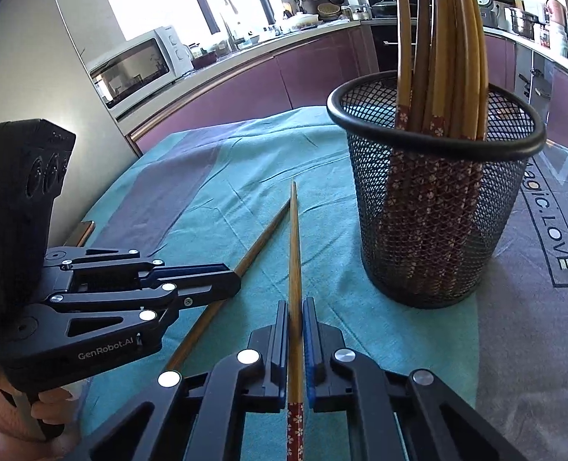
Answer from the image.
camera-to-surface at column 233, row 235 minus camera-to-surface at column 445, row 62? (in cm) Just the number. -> 11.9
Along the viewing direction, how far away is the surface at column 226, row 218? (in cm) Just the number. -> 21.6
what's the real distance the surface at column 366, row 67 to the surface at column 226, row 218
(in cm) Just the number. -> 229.4
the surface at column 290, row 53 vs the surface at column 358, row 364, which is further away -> surface at column 290, row 53
